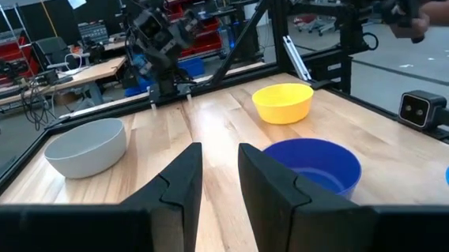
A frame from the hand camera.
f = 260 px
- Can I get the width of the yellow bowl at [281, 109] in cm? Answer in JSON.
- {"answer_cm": 10.4}
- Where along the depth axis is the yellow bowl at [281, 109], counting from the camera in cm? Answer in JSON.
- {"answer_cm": 48.3}
